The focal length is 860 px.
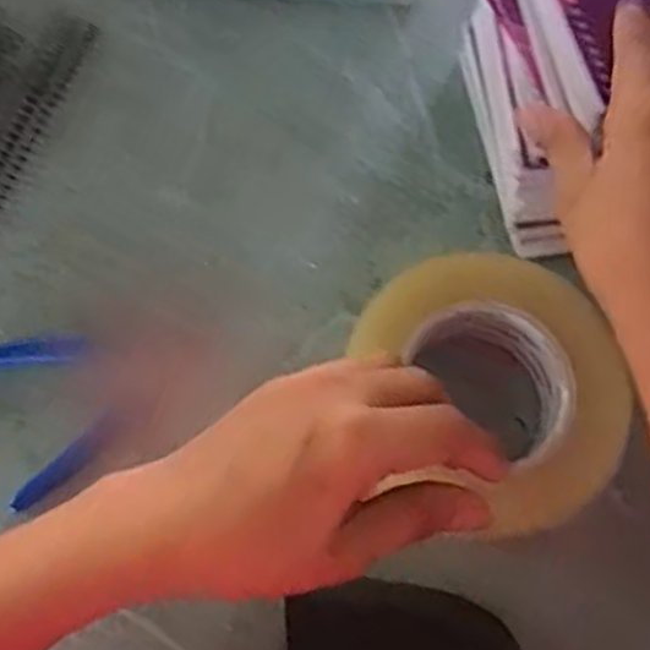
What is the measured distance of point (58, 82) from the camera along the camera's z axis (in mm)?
497

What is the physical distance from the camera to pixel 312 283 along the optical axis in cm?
46.9

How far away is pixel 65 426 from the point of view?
44.5cm

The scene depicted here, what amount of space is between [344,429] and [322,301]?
204 mm

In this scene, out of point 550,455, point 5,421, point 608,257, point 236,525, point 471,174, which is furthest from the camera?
point 471,174

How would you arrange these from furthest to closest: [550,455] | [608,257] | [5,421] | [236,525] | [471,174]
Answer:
[471,174]
[5,421]
[550,455]
[608,257]
[236,525]

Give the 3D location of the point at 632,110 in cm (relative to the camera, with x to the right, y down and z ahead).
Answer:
(10.5, -7.3, 29.1)

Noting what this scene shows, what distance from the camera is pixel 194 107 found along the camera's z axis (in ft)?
1.63

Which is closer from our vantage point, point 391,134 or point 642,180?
point 642,180

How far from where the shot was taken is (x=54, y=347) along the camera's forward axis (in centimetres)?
45.6

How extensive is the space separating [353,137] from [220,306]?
0.13 meters

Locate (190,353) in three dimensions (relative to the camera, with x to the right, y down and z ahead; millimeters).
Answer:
(-71, 14, 457)

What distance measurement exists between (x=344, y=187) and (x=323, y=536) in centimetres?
25.8

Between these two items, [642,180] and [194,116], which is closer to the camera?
[642,180]

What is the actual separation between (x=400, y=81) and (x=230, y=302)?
0.17 metres

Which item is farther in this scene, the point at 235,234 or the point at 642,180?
the point at 235,234

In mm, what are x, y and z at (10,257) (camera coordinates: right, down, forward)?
(-174, -38, 470)

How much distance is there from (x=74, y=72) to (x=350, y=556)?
0.35 m

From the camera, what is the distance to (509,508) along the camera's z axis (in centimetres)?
40.4

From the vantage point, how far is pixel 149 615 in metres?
0.41

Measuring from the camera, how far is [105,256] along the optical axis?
469mm

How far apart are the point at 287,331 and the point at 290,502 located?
20.3 cm

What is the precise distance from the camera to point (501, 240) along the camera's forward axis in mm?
476
